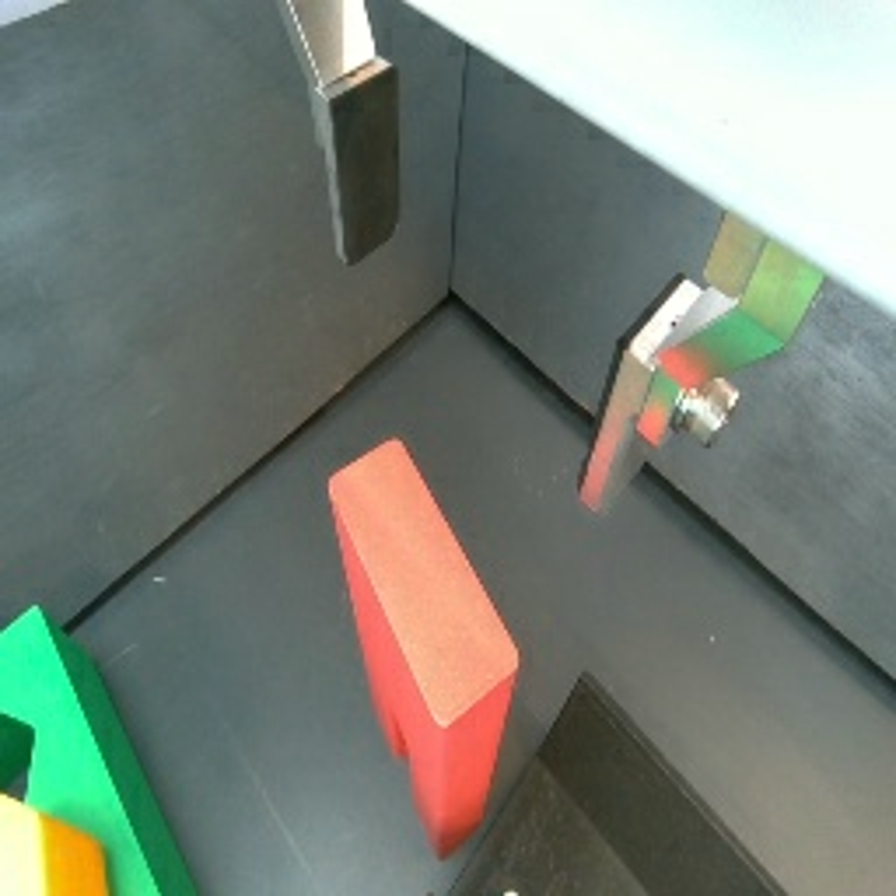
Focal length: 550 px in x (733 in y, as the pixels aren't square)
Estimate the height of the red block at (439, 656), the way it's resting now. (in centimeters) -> 15.0 cm
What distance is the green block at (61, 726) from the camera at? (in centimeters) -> 22.5 cm
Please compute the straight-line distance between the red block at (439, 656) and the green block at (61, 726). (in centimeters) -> 18.7 cm
